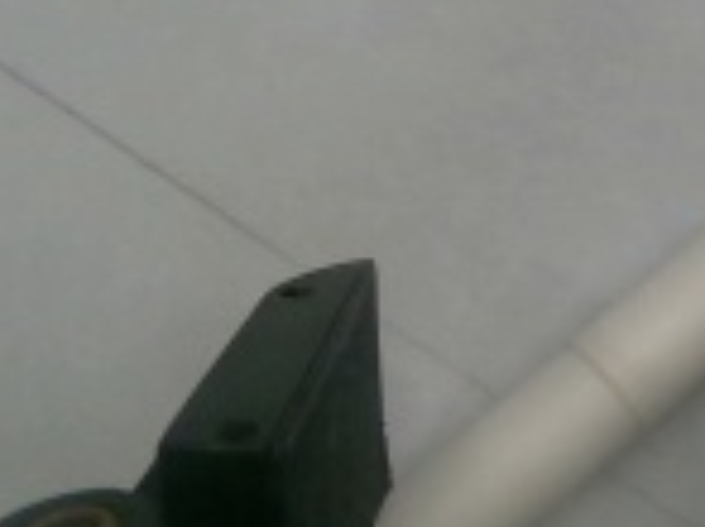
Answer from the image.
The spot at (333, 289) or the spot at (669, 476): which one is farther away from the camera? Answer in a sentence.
Checking the spot at (333, 289) against the spot at (669, 476), the farther from the camera turns out to be the spot at (669, 476).
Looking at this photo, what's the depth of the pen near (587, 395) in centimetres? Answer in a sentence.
The distance between the lens and the pen near (587, 395) is 11.0cm.
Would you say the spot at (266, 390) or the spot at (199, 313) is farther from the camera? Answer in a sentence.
Seen from the camera, of the spot at (266, 390) and the spot at (199, 313) the further one is the spot at (199, 313).
